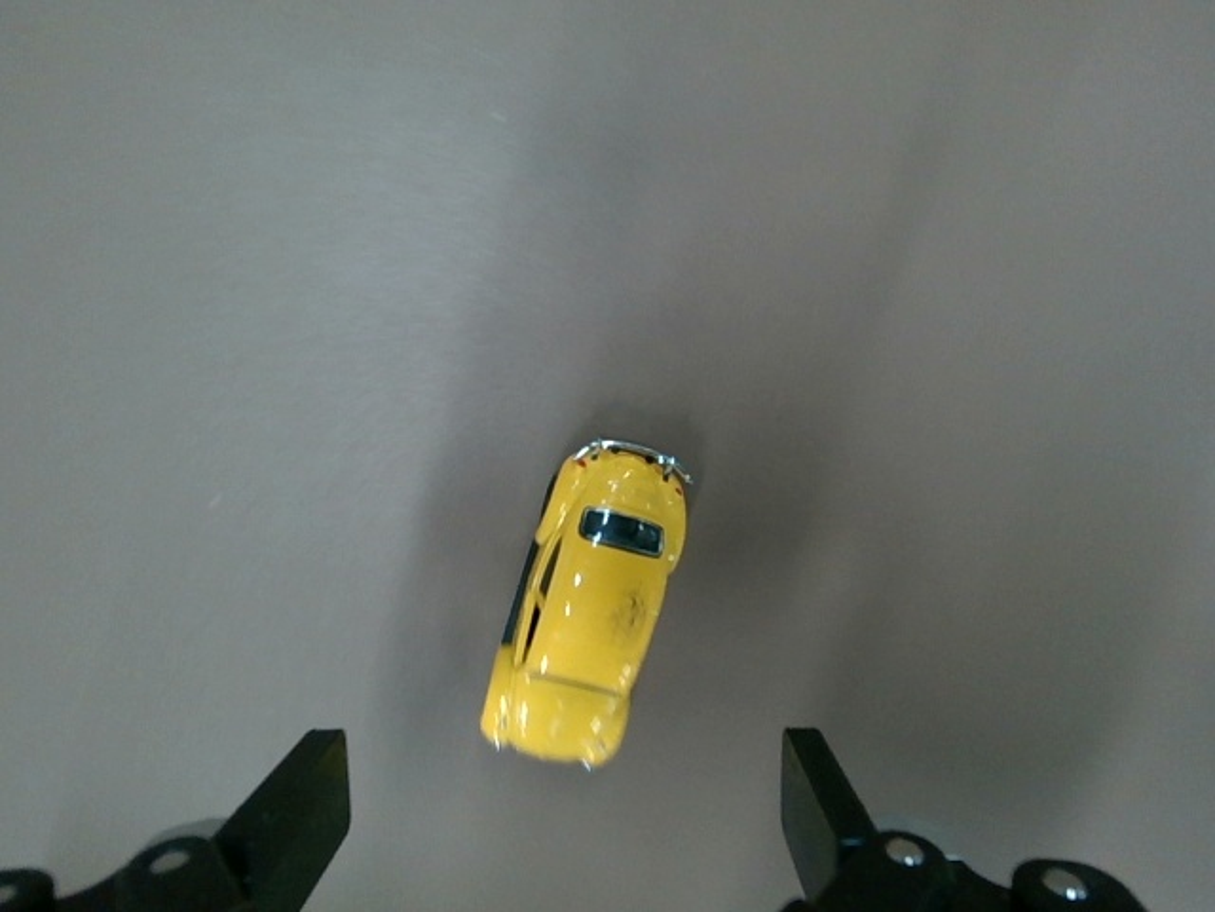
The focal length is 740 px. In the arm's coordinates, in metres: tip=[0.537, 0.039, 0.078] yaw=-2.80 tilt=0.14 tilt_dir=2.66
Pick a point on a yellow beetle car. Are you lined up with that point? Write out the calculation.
Yellow beetle car: pixel (604, 551)
Spot straight below the gripper: (561, 647)
Offset right in the picture ≈ 0.013 m
Offset up in the picture ≈ 0.026 m
Picture right, in the arm's axes = (cos(yaw), sin(yaw)) = (cos(-2.80), sin(-2.80)) = (-0.942, -0.335)
Picture up, in the arm's axes = (-sin(yaw), cos(yaw)) = (0.335, -0.942)
Move = offset right × picture right + offset up × picture up = 0.013 × (-0.942, -0.335) + 0.026 × (0.335, -0.942) = (-0.004, -0.029) m
New position = tip + move = (0.537, 0.039) + (-0.004, -0.029) = (0.533, 0.010) m
Length of the move = √((-0.004)² + (-0.029)²) = 0.029 m
Lined up (within 0.02 m)? 0.029 ≥ 0.02, so no
